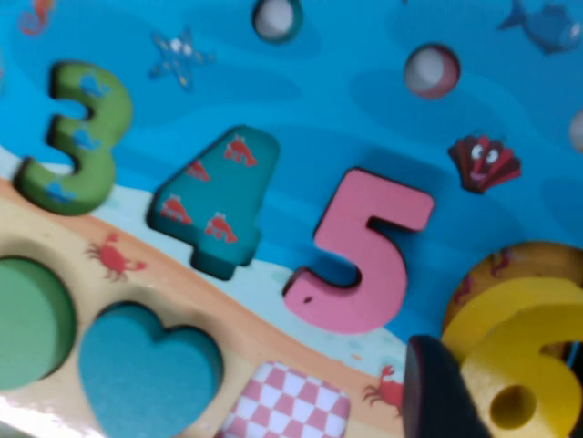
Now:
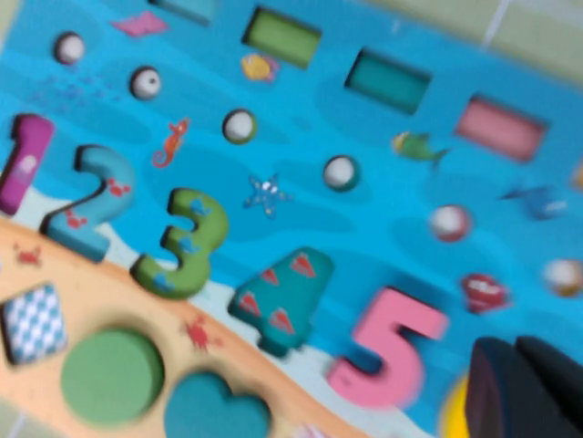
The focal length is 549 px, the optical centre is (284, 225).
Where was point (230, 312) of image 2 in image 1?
[149, 224]
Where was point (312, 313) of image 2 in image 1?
[258, 215]
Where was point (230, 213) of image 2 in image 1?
[133, 89]
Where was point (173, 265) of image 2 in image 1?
[68, 169]
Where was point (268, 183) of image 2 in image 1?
[178, 42]
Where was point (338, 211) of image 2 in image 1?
[279, 70]
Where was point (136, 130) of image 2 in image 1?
out of view
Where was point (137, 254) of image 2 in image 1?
[18, 157]
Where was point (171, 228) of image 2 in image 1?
[58, 118]
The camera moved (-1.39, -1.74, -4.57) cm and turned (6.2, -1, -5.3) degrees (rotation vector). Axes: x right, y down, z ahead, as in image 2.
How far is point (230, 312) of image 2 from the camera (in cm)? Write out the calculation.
Same point in image 1: (149, 224)
Lens distortion: small
With the camera's turn undone = (149, 224) rotated by (-6.2, 1, 5.3) degrees = (156, 271)
Parallax in x = 156 - 230 = -74 px
Pixels from centre = 156 - 284 = -128 px
Depth = (focal length · move right - pixels from centre · move ahead) / parallax = (549 · (-1.39) - (-128) · (-4.57)) / (-74) = (-763.11 - 584.96) / (-74) = -1348.07 / (-74) = 18.2 cm
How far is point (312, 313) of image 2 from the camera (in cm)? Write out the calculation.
Same point in image 1: (258, 215)
Lens distortion: small
With the camera's turn undone = (258, 215) rotated by (-6.2, 1, 5.3) degrees = (266, 273)
Parallax in x = 266 - 312 = -46 px
Pixels from centre = 266 - 284 = -18 px
Depth = (focal length · move right - pixels from centre · move ahead) / parallax = (549 · (-1.39) - (-18) · (-4.57)) / (-46) = (-763.11 - 82.26) / (-46) = -845.37 / (-46) = 18.4 cm
